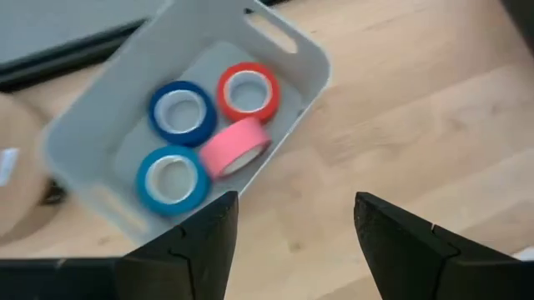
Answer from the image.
Sideways move to line up with the bin at (x=310, y=62), please.
1) left 2.3 cm
2) right 2.3 cm
=> 2)
What's the range from the camera to the bin at (x=310, y=62)?
1) 21.9 cm
2) 46.8 cm
3) 100.4 cm
4) 215.2 cm
=> 1)
For alignment with the bin at (x=310, y=62), how much vertical motion in the tool frame does the gripper need?
1) down 5.0 cm
2) up 5.0 cm
=> 2)
